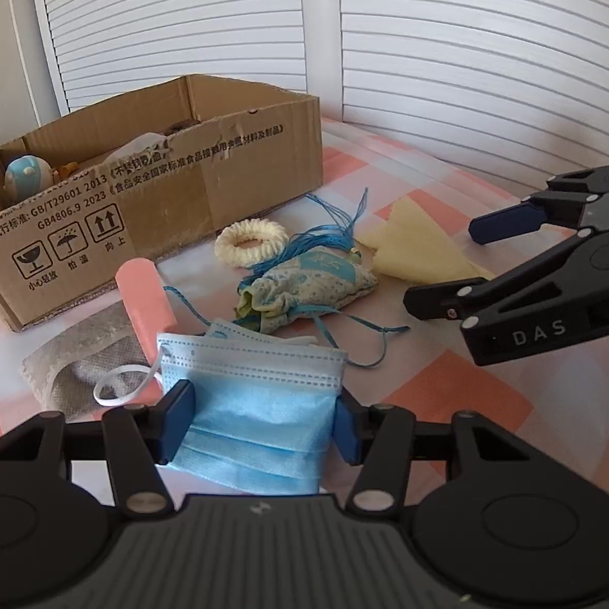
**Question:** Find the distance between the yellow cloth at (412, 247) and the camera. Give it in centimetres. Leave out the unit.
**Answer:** 20.8

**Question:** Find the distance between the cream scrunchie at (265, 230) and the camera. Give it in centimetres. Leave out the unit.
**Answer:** 25.0

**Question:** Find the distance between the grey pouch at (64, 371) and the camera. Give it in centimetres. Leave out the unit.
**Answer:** 16.5

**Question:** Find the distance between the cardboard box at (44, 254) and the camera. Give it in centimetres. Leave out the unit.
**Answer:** 19.8

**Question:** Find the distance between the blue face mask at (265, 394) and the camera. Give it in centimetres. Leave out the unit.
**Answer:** 13.1

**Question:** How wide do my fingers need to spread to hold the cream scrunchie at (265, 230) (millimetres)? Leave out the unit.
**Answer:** 47

